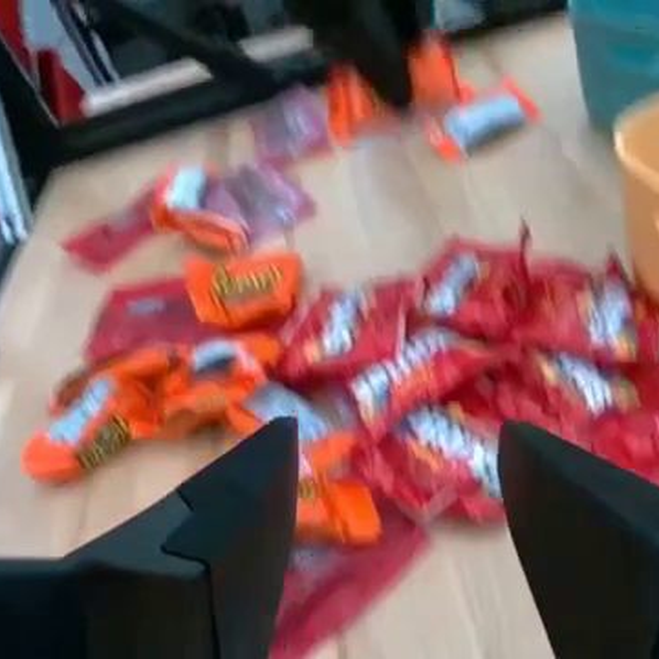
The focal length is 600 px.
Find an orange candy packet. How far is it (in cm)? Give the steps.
Pixel: (242, 290)
Edge pixels: (190, 295), (299, 286)
Size in pixels = √((299 − 190)² + (295 − 286)²) = 109 px
Real size ≈ 6.3 cm
Depth = focal length × real size ÷ size in pixels = 600 × 6.3 ÷ 109 = 34.7 cm
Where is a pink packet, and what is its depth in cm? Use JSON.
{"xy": [291, 136], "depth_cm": 50.4}
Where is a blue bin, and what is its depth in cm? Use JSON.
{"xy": [641, 48], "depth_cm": 33.0}
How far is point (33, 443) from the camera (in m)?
0.302
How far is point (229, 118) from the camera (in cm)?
57.0
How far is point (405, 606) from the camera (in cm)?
22.0
